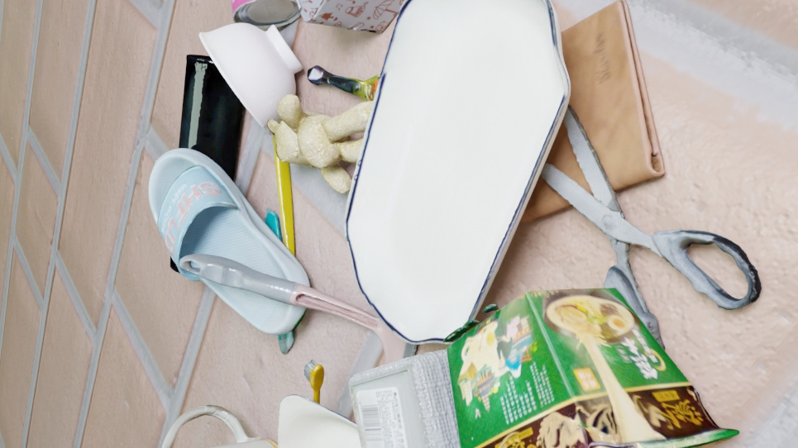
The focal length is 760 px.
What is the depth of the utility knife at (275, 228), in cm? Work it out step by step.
Edge pixels: (272, 211), (287, 352)
True size across the view: about 15.0 cm
Apparent size = sqrt((287 - 272)^2 + (352 - 211)^2) = 142 px
Distance from the camera = focal length * true size / apparent size = 760 * 15.0 / 142 = 80.3 cm
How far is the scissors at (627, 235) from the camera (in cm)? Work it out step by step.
Edge pixels: (568, 106), (753, 302)
True size across the view: about 16.1 cm
Apparent size = sqrt((753 - 568)^2 + (302 - 106)^2) = 270 px
Distance from the camera = focal length * true size / apparent size = 760 * 16.1 / 270 = 45.3 cm
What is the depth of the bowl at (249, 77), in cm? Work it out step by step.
Edge pixels: (199, 32), (266, 126)
True size across the view: about 11.1 cm
Apparent size = sqrt((266 - 199)^2 + (126 - 32)^2) = 115 px
Distance from the camera = focal length * true size / apparent size = 760 * 11.1 / 115 = 73.4 cm
